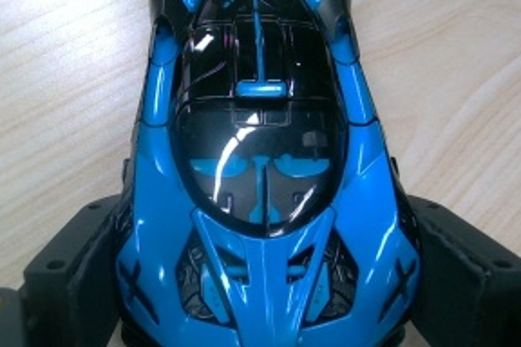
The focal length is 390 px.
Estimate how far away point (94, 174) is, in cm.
12.2
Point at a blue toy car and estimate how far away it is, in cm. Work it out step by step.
Position in the image: (266, 268)
Opposite edges: (123, 192), (402, 192)
Span in the image = 402 − 123 = 279 px
True span ≈ 5.8 cm
Depth = focal length × true span / span in the image = 390 × 5.8 / 279 = 8.1 cm
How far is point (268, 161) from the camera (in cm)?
8.2
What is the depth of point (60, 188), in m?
0.119
